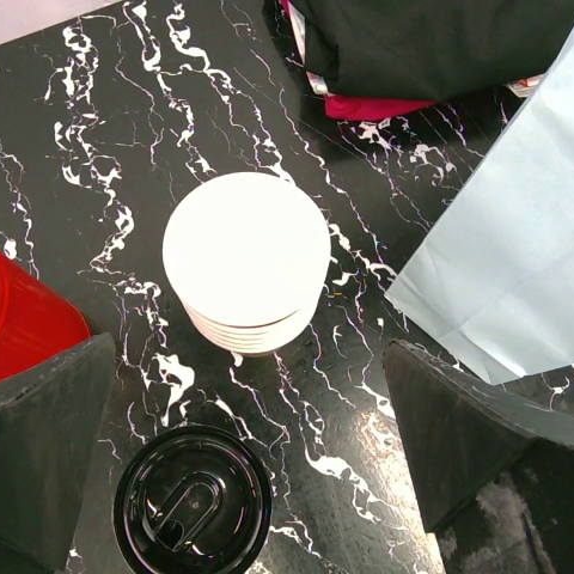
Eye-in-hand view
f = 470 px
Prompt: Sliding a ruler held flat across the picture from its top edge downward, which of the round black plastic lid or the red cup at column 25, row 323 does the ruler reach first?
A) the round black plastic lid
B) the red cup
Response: B

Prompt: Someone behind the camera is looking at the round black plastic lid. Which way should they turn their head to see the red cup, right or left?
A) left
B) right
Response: A

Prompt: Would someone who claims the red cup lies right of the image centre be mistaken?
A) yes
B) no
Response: A

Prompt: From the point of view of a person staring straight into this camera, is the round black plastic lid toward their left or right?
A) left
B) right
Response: B

